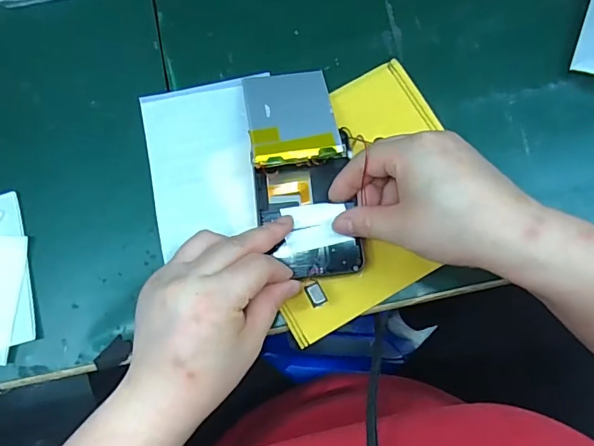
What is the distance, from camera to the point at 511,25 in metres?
0.365

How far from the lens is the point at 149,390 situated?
262 millimetres

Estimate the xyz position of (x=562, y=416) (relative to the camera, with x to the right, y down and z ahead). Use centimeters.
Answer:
(28.4, 20.7, 49.3)

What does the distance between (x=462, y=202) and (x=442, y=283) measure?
0.324 feet

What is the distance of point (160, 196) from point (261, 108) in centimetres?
9.7

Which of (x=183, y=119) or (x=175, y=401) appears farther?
(x=183, y=119)

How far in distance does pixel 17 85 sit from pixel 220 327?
10.44 inches

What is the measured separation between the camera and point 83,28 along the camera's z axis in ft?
1.210

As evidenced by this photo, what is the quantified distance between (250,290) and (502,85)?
0.252 metres

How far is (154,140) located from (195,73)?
0.063 meters

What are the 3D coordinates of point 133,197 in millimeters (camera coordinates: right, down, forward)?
(-120, -19, 339)

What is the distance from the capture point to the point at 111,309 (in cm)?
32.7

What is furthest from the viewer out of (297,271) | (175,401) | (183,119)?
(183,119)

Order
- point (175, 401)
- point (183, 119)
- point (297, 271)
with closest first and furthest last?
point (175, 401)
point (297, 271)
point (183, 119)

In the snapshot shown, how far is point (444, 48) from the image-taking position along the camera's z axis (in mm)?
364

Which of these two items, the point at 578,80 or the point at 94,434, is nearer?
the point at 94,434

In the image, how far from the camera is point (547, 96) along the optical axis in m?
0.356

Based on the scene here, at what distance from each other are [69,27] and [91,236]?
173 mm

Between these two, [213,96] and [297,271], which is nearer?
[297,271]

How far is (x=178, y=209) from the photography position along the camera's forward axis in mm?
332

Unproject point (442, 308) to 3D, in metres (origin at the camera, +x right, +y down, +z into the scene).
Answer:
(0.166, 0.097, 0.525)

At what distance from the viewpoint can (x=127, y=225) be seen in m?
0.337

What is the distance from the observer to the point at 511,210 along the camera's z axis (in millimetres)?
250
